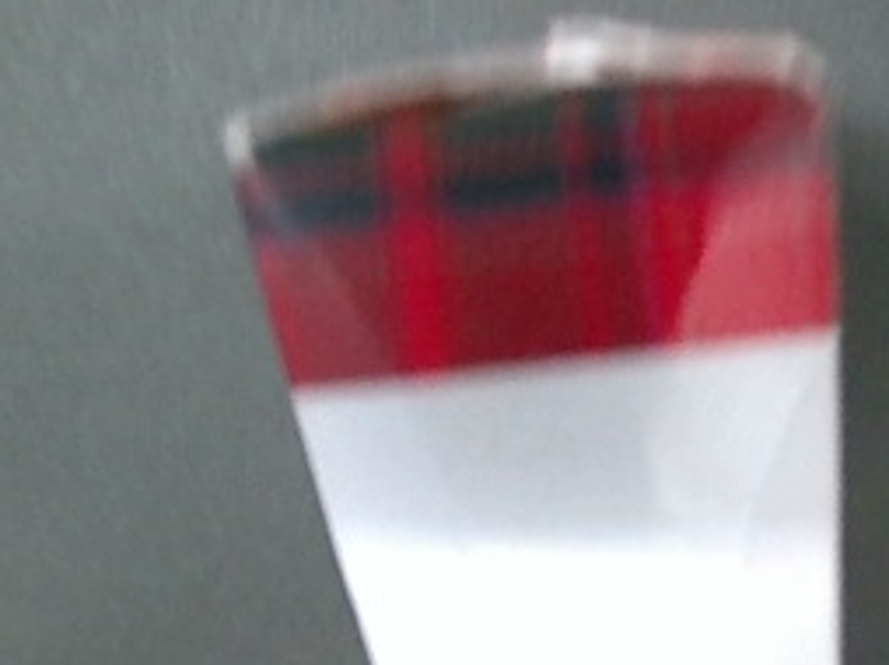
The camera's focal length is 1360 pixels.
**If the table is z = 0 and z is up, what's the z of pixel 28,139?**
It's 0.0 centimeters up.

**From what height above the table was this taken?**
It's 19.4 centimeters up.

